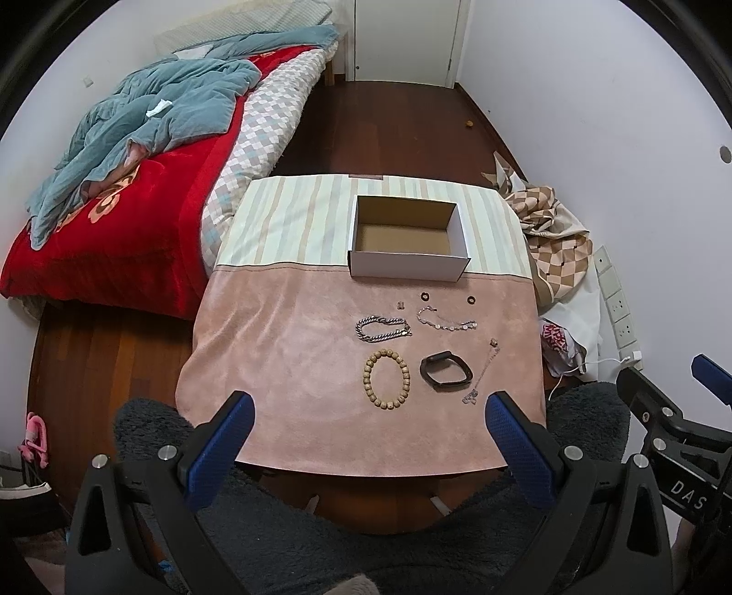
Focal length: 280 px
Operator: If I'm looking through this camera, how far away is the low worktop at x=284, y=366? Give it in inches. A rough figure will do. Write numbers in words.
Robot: fifteen inches
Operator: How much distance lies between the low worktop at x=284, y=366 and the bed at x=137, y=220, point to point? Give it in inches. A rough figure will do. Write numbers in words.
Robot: nineteen inches
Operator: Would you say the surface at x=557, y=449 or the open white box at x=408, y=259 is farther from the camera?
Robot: the open white box at x=408, y=259
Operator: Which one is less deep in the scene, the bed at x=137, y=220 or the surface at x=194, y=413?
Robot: the surface at x=194, y=413
